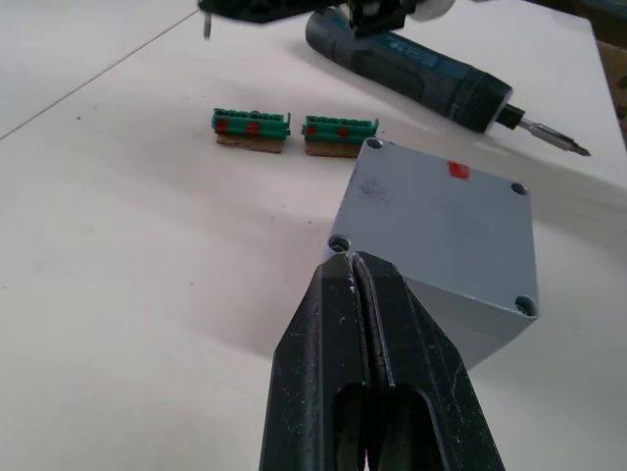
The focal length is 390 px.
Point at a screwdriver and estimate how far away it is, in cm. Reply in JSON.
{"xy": [411, 69], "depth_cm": 29.4}
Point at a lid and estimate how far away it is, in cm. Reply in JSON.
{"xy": [443, 211], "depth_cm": 14.7}
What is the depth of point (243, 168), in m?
0.24
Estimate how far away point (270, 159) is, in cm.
25.0
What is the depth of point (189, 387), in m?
0.15
